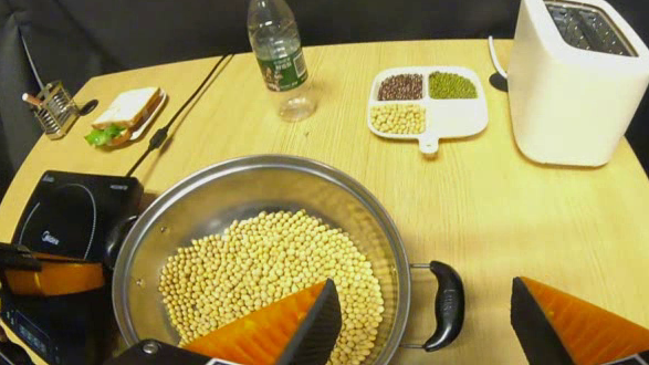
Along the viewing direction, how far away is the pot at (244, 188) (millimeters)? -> About 359 mm.
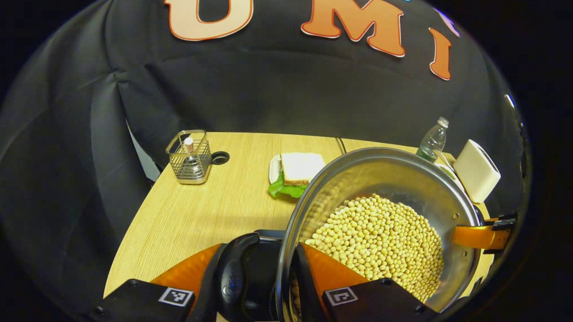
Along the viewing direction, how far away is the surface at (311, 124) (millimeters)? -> About 596 mm.
